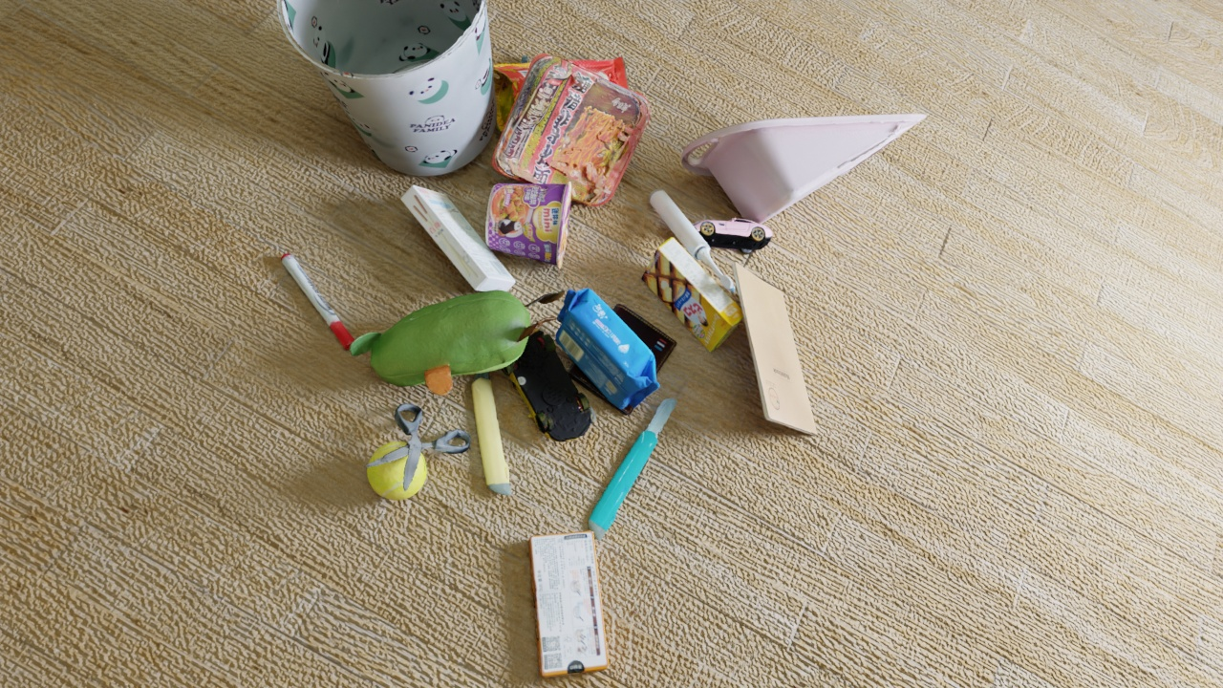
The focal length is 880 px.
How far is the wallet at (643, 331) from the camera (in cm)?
112.1
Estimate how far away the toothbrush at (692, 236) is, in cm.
114.9
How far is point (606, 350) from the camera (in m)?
1.033
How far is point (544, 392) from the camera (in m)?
1.050
